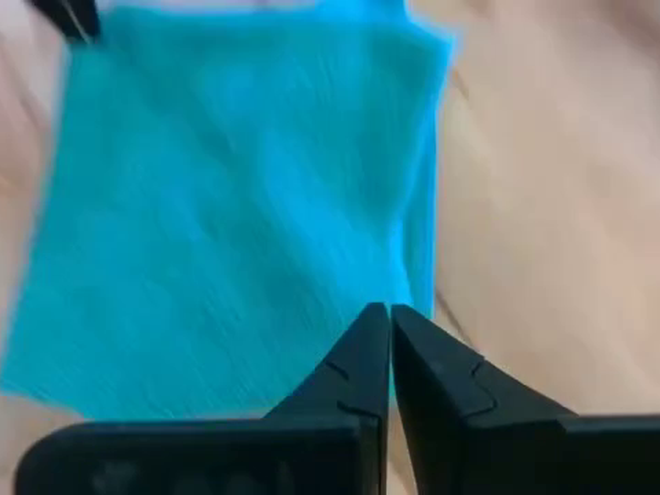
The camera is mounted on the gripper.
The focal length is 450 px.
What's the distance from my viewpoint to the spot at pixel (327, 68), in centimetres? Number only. 17.3
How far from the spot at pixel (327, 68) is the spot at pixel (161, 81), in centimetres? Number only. 6.8
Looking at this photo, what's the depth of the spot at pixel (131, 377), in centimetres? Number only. 16.5
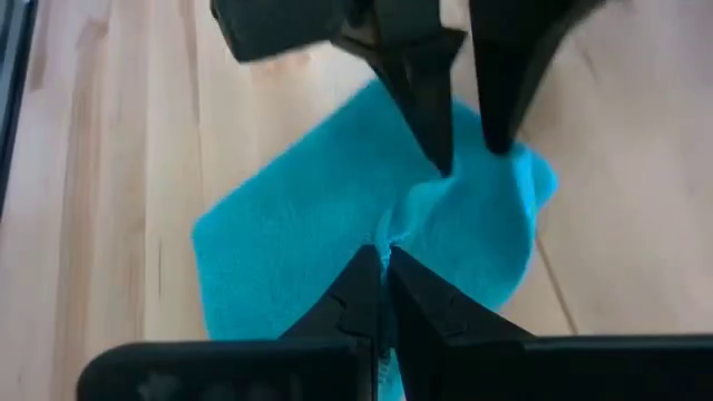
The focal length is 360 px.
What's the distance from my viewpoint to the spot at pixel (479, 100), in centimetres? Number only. 17.8
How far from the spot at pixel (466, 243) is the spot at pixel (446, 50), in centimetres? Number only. 8.8
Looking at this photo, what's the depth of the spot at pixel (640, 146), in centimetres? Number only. 16.7
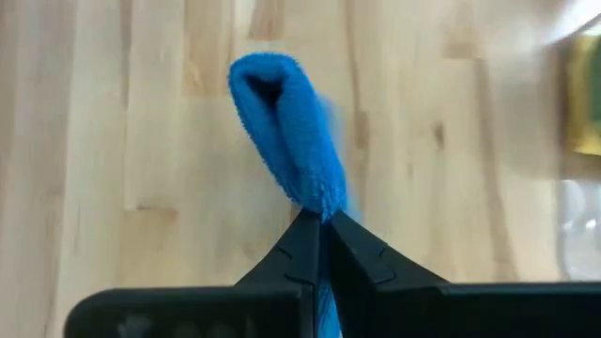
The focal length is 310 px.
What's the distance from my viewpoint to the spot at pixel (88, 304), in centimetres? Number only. 3.4
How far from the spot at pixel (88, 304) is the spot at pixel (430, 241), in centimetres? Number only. 25.3
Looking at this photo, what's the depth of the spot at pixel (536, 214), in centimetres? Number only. 25.4
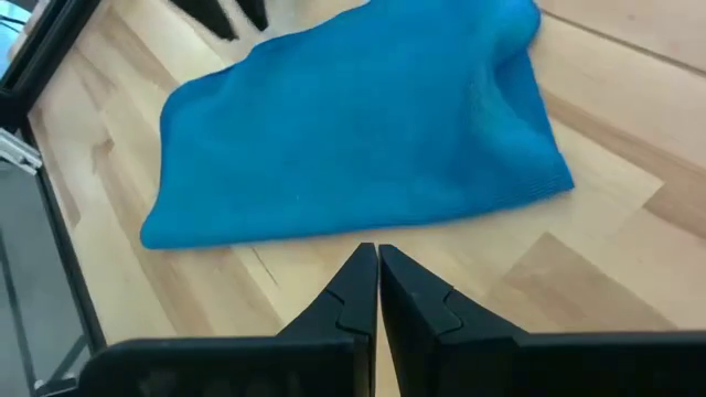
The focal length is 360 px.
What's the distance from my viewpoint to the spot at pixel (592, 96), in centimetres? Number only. 16.6
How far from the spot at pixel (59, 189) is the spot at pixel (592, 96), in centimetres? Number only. 48.4
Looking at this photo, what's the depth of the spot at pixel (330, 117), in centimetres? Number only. 23.3
